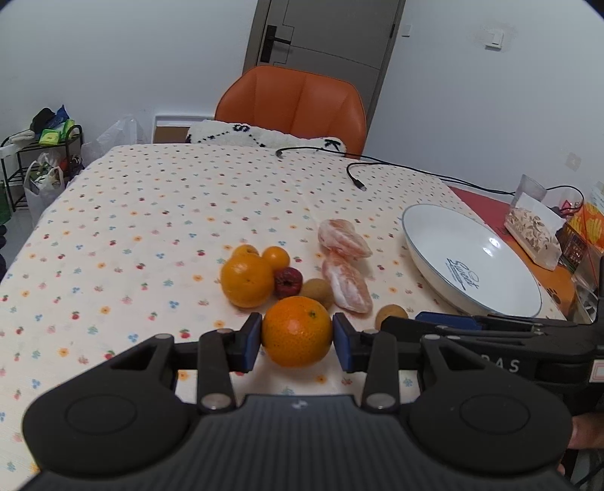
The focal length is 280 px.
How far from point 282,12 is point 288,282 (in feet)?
5.477

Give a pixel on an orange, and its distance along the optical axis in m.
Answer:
(296,331), 0.129 m

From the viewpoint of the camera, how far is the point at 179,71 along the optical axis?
1.250m

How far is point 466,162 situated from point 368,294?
1.119 metres

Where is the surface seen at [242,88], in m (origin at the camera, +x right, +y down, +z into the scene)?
(-0.181, -0.519, 0.769)

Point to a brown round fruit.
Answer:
(318, 292)

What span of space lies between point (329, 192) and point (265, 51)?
4.611 ft

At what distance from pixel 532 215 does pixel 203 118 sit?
1638 mm

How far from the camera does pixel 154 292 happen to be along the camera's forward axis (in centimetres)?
19.6

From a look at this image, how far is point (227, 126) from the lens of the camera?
2.463 feet

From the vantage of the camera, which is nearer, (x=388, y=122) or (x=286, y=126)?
(x=286, y=126)

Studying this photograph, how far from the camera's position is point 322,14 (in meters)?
1.197

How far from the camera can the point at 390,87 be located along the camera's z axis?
147.7 centimetres

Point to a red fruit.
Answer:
[287, 281]

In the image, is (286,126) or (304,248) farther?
(286,126)

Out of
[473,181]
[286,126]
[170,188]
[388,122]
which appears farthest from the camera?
[388,122]

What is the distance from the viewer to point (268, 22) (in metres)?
1.178

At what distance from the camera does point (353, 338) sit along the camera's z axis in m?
0.110

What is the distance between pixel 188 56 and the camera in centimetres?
120.6

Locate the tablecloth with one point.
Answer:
[150,211]

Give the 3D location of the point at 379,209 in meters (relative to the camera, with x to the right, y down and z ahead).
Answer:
(0.115, -0.062, 0.392)
